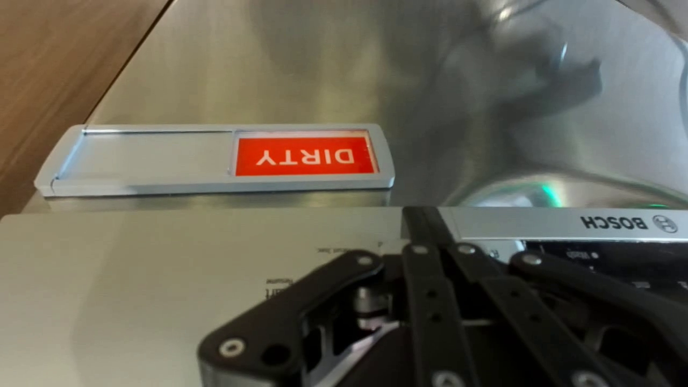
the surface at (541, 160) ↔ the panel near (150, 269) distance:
23 cm.
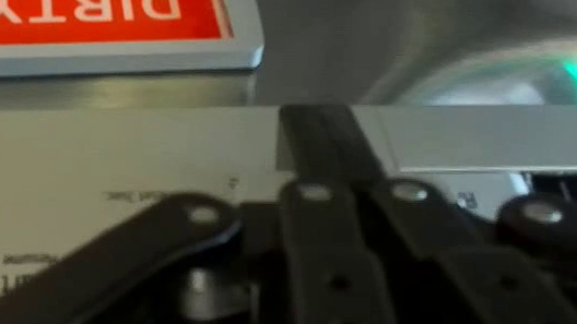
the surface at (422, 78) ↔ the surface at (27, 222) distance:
12 cm.
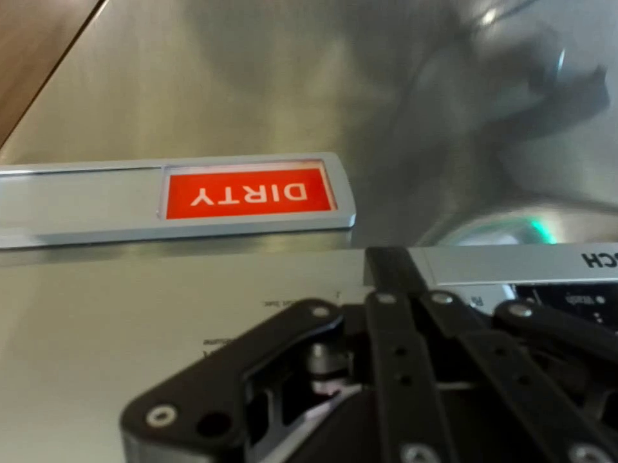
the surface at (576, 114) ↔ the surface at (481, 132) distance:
8 cm.
